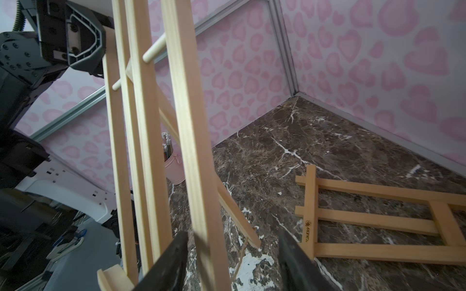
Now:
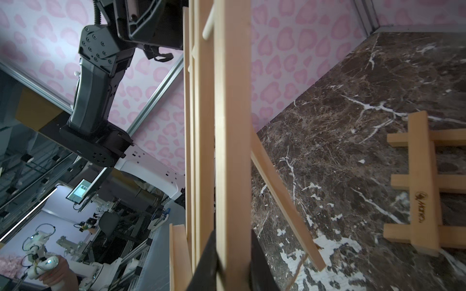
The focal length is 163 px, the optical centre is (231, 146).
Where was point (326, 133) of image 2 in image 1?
[258, 166]
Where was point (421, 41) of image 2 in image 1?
[318, 112]
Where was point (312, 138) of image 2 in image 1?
[248, 168]
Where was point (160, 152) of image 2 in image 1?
[84, 161]
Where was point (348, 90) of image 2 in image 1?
[276, 134]
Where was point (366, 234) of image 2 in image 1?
[277, 251]
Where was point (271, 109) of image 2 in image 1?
[218, 135]
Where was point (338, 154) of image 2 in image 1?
[265, 185]
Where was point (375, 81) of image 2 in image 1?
[292, 133]
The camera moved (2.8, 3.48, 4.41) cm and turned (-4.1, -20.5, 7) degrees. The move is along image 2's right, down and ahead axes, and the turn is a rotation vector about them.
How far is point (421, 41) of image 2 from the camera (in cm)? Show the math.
In image 1: (318, 112)
Lens distortion: small, but non-square pixels can throw off triangulation
Estimated depth ≈ 38.1 cm
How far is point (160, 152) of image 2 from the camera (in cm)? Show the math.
In image 1: (84, 161)
Lens distortion: small
With the camera's turn undone = (84, 161) rotated by (4.1, 20.5, -7) degrees = (169, 158)
Parallax in x = 169 − 160 = 9 px, too small to triangulate
Estimated depth ≈ 85.3 cm
